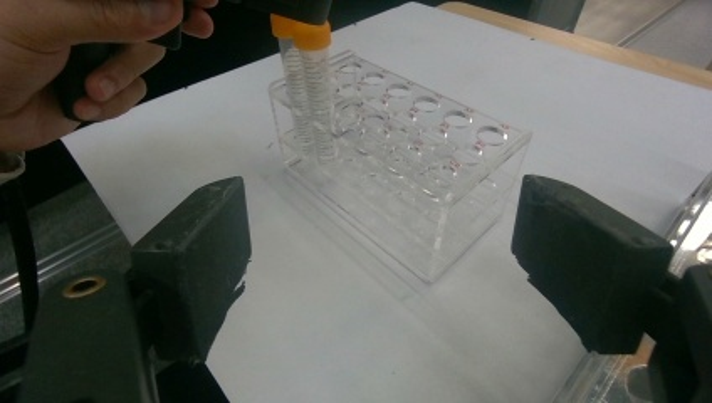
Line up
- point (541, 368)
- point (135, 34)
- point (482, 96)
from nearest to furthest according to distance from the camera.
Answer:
point (135, 34)
point (541, 368)
point (482, 96)

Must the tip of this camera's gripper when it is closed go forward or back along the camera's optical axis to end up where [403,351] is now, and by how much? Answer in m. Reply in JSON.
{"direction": "forward", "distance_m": 0.083}

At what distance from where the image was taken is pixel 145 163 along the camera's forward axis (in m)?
0.312

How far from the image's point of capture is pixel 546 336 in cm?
19.9

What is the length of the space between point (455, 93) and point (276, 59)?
21.9cm

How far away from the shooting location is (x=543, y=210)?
84 mm

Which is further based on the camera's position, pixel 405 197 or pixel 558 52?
pixel 558 52

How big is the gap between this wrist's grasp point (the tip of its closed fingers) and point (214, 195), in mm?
50

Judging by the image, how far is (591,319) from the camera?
7.4cm

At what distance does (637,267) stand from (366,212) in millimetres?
194

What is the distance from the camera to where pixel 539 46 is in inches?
17.59

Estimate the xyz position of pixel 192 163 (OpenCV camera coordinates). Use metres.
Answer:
(-0.139, -0.032, 0.310)

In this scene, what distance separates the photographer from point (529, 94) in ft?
1.214

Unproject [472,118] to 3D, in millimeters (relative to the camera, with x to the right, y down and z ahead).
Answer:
(72, -51, 223)

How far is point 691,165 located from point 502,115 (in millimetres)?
150

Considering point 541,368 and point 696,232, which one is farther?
point 541,368

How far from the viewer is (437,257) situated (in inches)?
8.49

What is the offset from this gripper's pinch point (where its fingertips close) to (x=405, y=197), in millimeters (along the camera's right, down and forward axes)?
(19, -9, 91)

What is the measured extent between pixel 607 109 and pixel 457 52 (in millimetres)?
175

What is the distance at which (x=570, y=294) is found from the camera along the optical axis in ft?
0.260

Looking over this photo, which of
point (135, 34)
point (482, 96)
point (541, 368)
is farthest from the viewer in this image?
point (482, 96)

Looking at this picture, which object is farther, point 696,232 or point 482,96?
point 482,96

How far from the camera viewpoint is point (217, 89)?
0.395m

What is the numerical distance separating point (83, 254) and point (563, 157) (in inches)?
50.47

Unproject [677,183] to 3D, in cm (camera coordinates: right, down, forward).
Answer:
(24.6, -1.3, 27.7)

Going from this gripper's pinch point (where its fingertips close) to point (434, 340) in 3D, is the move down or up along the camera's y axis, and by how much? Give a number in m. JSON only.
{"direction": "down", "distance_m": 0.070}

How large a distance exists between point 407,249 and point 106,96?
185 millimetres
